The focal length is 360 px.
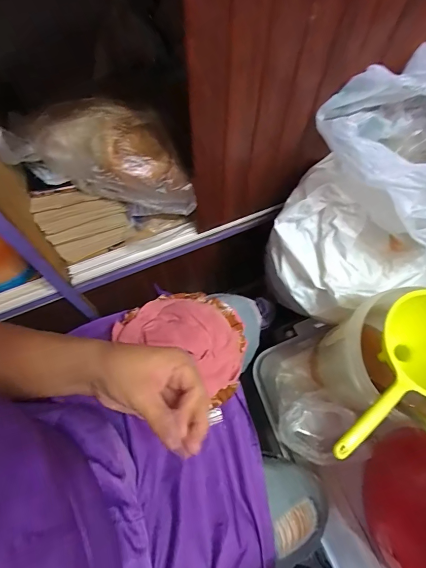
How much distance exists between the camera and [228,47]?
1.054 feet

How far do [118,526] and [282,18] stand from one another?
0.498 meters

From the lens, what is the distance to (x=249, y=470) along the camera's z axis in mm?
466

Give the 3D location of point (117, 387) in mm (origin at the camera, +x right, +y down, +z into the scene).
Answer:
(-77, 83, 297)

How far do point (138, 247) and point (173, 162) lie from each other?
16.5 centimetres

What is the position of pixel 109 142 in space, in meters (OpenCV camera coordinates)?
(-0.135, -0.185, 0.465)

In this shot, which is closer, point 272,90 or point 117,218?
point 272,90

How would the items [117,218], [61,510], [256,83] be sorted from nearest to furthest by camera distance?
[61,510], [256,83], [117,218]

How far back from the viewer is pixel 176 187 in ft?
1.600

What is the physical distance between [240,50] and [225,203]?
260mm

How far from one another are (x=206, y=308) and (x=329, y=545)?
0.438 metres

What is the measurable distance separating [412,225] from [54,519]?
45.9cm

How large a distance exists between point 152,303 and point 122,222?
0.470 ft

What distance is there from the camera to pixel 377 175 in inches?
16.05

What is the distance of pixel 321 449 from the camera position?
561 millimetres

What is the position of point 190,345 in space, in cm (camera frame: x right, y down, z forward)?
(-2.9, 8.0, 47.9)

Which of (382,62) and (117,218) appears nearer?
(382,62)

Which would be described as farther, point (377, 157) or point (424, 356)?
point (424, 356)

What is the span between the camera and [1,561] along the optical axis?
0.620 feet

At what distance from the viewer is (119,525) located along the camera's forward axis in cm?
35.6

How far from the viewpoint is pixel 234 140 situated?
453 millimetres

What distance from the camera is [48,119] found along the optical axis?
0.473 meters

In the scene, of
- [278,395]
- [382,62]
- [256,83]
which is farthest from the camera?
[278,395]
